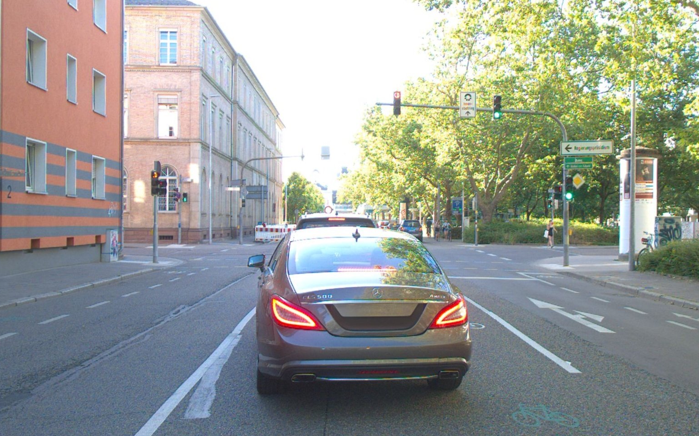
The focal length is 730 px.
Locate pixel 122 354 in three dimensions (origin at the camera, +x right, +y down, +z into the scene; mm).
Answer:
(-2668, 1530, 8666)

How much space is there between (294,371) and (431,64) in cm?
4318

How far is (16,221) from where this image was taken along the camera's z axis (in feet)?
61.5

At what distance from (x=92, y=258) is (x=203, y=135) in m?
22.6

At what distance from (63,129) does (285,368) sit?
18.4 m

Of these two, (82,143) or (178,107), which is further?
(178,107)

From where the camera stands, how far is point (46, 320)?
11606mm

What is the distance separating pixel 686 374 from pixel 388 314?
12.4 feet

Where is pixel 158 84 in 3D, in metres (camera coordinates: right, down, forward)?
(-11.50, -7.67, 44.33)

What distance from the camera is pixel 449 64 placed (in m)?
49.4

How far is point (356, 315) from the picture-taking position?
5.67 metres

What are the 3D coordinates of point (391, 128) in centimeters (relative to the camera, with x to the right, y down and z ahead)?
(413, -853, 7301)

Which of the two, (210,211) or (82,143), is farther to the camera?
(210,211)

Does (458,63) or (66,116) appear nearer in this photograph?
(66,116)

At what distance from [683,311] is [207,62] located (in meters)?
38.3

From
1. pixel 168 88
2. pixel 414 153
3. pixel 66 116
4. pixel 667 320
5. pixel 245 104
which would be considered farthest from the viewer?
pixel 414 153

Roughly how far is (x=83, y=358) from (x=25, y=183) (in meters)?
12.2

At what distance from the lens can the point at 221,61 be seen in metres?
51.5

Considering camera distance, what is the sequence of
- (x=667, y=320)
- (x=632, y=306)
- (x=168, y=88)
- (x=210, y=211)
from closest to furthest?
1. (x=667, y=320)
2. (x=632, y=306)
3. (x=168, y=88)
4. (x=210, y=211)

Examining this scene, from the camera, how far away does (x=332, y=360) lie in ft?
18.1

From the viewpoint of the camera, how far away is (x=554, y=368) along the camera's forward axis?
306 inches

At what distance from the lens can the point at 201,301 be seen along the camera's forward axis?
14.3 meters

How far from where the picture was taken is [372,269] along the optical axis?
240 inches
